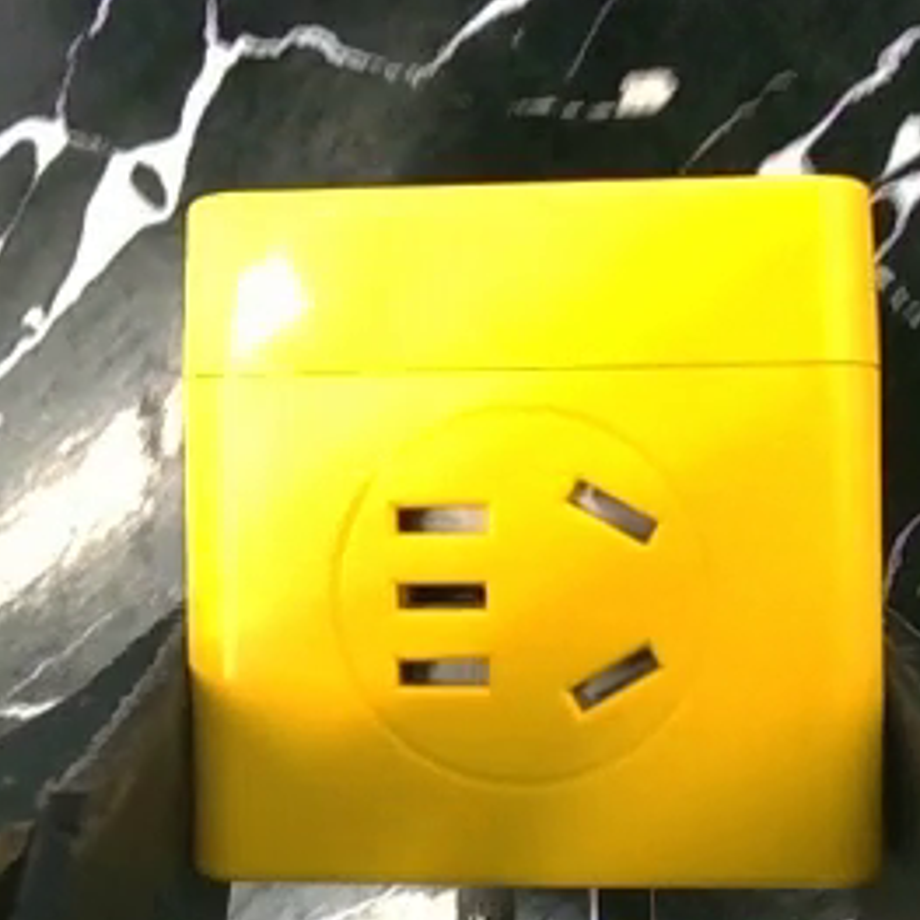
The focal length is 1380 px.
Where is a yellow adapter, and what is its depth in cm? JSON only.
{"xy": [533, 442], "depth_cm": 11.3}
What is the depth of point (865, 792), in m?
0.113
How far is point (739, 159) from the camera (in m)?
0.170
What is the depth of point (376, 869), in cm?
11.6
